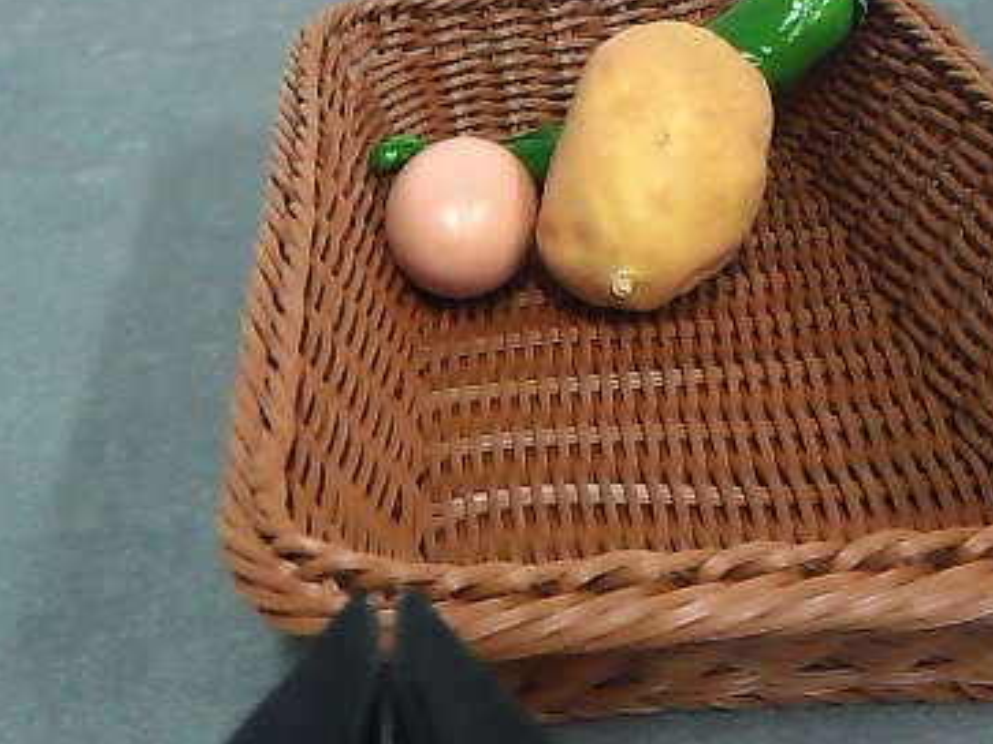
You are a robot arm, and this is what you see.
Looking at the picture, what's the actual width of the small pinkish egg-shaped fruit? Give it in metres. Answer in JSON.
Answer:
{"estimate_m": 0.041}
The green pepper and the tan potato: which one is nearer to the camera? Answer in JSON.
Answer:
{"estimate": "tan potato"}
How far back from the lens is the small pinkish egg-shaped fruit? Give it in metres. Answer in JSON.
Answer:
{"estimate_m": 0.336}
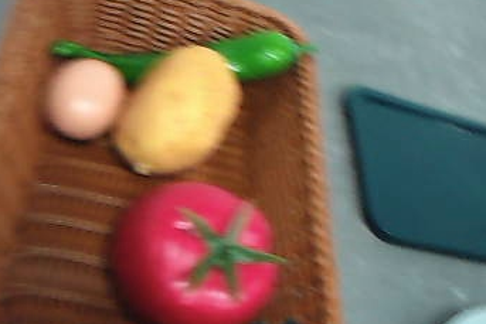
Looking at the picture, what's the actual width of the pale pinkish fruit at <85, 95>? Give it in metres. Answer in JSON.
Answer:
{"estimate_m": 0.041}
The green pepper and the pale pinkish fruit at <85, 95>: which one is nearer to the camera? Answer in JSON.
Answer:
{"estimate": "pale pinkish fruit"}
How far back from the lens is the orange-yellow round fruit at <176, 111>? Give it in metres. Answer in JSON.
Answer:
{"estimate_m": 0.364}
